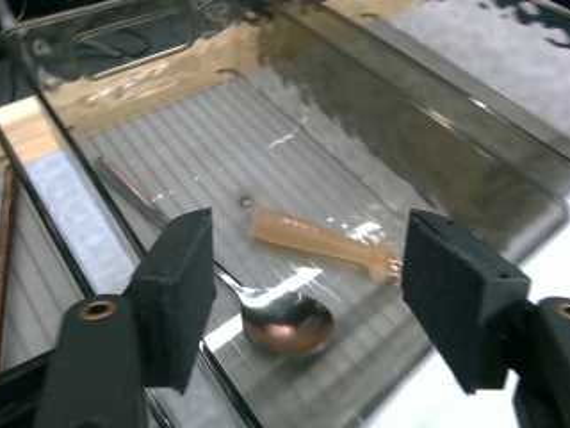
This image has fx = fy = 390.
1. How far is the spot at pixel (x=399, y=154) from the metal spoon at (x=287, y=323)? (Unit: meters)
~0.128 m.
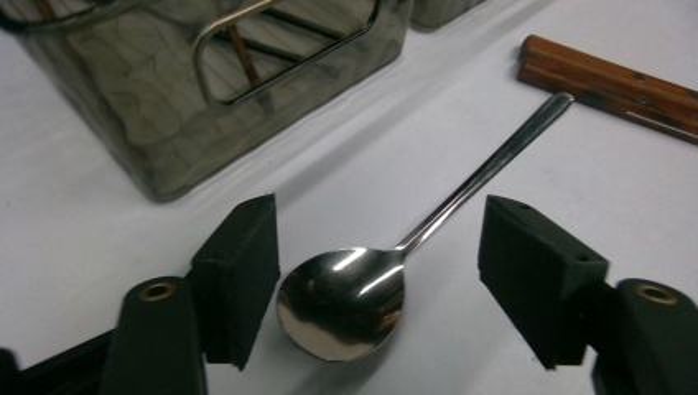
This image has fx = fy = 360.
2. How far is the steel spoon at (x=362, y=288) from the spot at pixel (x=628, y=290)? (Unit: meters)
~0.057 m.
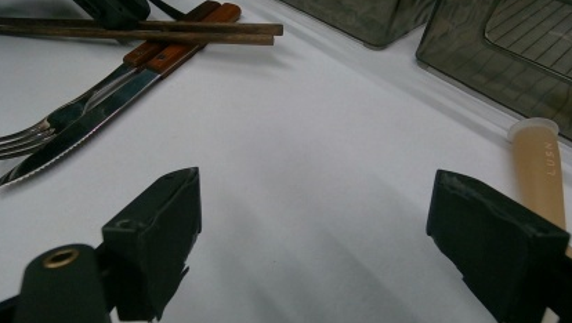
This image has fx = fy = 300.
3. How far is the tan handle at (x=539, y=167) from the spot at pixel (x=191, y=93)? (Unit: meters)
~0.193 m.
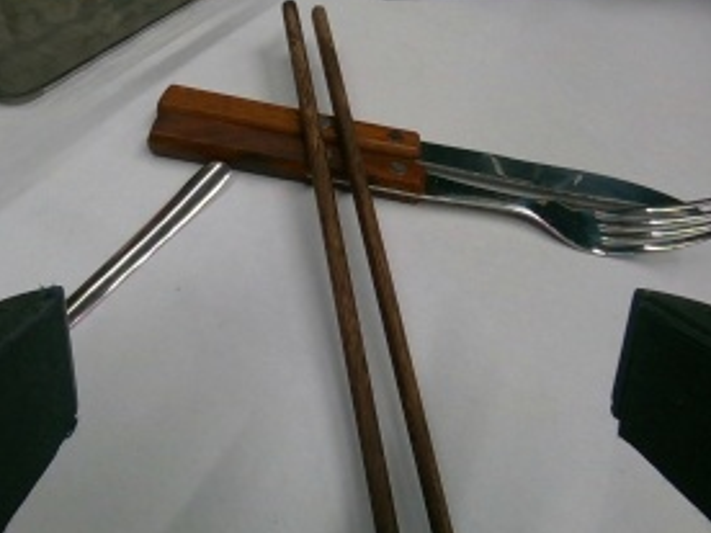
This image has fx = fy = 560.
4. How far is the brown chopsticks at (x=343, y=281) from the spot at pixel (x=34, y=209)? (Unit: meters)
~0.100 m.
